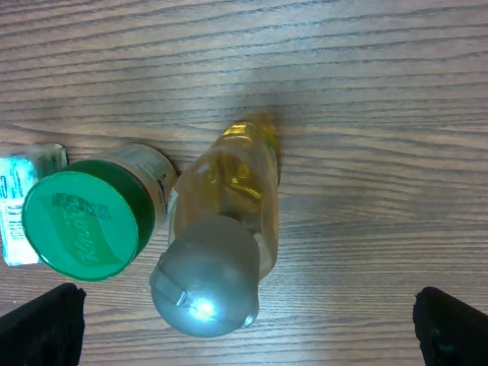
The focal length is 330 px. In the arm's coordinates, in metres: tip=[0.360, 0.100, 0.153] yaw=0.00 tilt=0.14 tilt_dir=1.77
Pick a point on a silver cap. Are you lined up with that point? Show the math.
Silver cap: pixel (205, 275)
Where the gripper would land: (256, 302)
Error right in the picture ≈ -0.013 m
Error up in the picture ≈ 0.011 m
Picture right, in the arm's axes = (cos(yaw), sin(yaw)) = (cos(0.00), sin(0.00)) = (1.000, 0.000)
Picture up, in the arm's axes = (-sin(yaw), cos(yaw)) = (0.000, 1.000)
Move = error right · picture right + error up · picture up = -0.013 · (1.000, 0.000) + 0.011 · (0.000, 1.000) = (-0.013, 0.011) m
Target = tip + move = (0.360, 0.100) + (-0.013, 0.011) = (0.347, 0.111) m
Distance to move = √((-0.013)² + 0.011²) = 0.017 m
Lined up (within 0.02 m)? 0.017 < 0.02, so yes
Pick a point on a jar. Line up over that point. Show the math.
Jar: pixel (87, 220)
Where the gripper would land: (256, 302)
Error right in the picture ≈ -0.093 m
Error up in the picture ≈ -0.010 m, ignoring height (the point only appears above the landing spot because of the viewpoint)
Picture right, in the arm's axes = (cos(yaw), sin(yaw)) = (cos(0.00), sin(0.00)) = (1.000, 0.000)
Picture up, in the arm's axes = (-sin(yaw), cos(yaw)) = (0.000, 1.000)
Move = error right · picture right + error up · picture up = -0.093 · (1.000, 0.000) + (-0.010) · (0.000, 1.000) = (-0.093, -0.010) m
Target = tip + move = (0.360, 0.100) + (-0.093, -0.010) = (0.267, 0.090) m
Distance to move = √((-0.093)² + (-0.010)²) = 0.094 m
Lined up already (within 0.02 m)? 0.094 ≥ 0.02, so no
